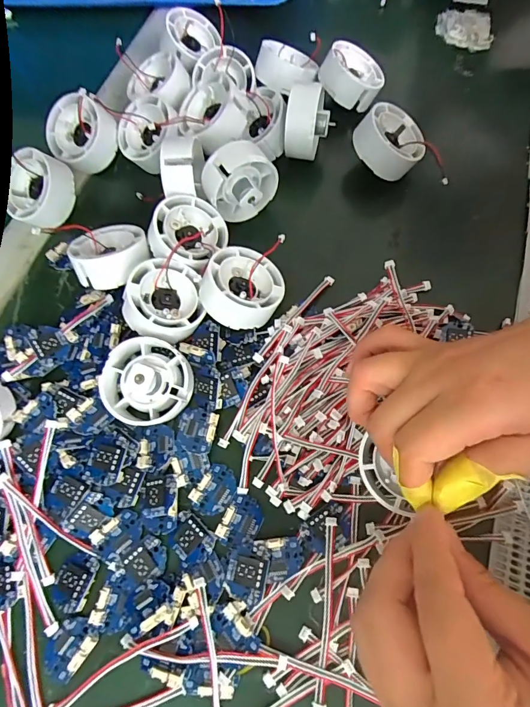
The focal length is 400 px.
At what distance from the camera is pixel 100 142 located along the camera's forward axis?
31.7 centimetres

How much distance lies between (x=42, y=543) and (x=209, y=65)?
382 millimetres

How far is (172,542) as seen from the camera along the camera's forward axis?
23.0cm

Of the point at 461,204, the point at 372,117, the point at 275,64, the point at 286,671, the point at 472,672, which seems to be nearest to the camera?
the point at 472,672

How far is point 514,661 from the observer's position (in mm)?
142

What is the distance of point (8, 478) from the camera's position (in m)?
0.236

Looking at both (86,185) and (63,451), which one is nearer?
(63,451)

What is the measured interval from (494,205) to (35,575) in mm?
647

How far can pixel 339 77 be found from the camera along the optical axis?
13.00 inches

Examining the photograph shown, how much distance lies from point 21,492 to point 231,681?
0.158m

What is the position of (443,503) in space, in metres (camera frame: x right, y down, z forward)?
(0.080, 0.067, 0.177)

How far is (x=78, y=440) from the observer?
0.815 ft

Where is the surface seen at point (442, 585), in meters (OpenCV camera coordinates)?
(0.065, 0.084, 0.144)

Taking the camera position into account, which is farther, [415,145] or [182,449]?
[415,145]

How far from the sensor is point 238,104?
298mm

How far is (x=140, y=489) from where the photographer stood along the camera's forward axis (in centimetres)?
24.4

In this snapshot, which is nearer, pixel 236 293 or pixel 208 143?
pixel 236 293

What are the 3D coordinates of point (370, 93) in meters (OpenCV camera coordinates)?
(0.091, -0.222, 0.338)

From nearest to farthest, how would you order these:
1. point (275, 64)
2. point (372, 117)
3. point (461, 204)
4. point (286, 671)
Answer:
point (286, 671) < point (372, 117) < point (275, 64) < point (461, 204)

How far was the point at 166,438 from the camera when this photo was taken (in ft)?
0.813

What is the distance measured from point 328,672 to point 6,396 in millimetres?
249

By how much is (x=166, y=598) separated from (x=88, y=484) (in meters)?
0.080

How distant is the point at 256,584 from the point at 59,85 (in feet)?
2.046
